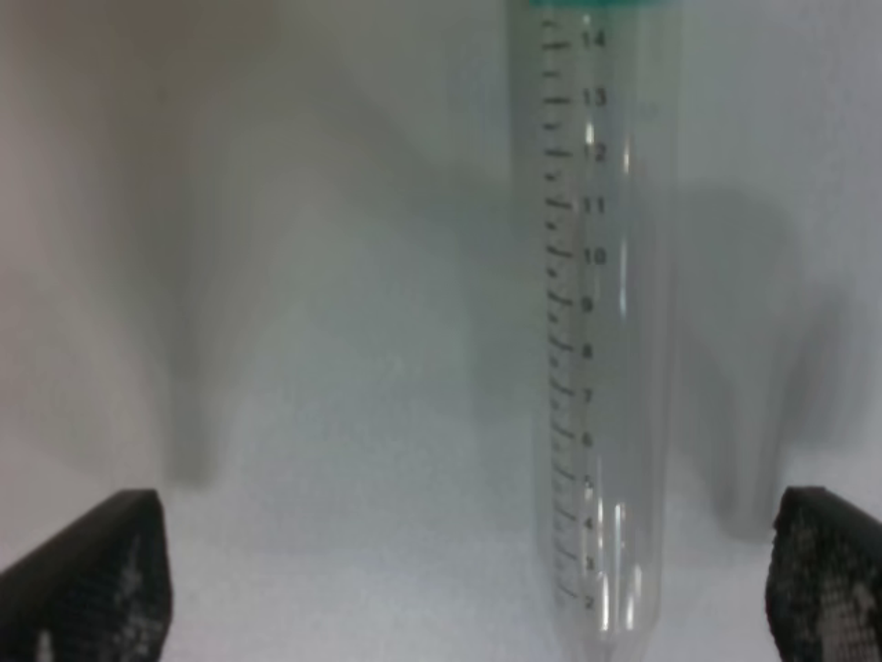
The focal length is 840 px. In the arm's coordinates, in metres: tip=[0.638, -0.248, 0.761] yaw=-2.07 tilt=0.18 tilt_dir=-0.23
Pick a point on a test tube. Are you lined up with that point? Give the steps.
Test tube: pixel (600, 346)
Spot straight below the gripper: (461, 500)
Gap right in the picture ≈ 0.020 m
Gap up in the picture ≈ 0.026 m
Picture right, in the arm's axes = (cos(yaw), sin(yaw)) = (cos(-2.07), sin(-2.07)) = (-0.479, -0.878)
Picture up, in the arm's axes = (-sin(yaw), cos(yaw)) = (0.878, -0.479)
Move = gap right × picture right + gap up × picture up = 0.020 × (-0.479, -0.878) + 0.026 × (0.878, -0.479) = (0.013, -0.030) m
Target = tip + move = (0.638, -0.248) + (0.013, -0.030) = (0.651, -0.278) m
Length of the move = √(0.013² + (-0.030)²) = 0.033 m
Lined up (within 0.02 m)? 0.033 ≥ 0.02, so no
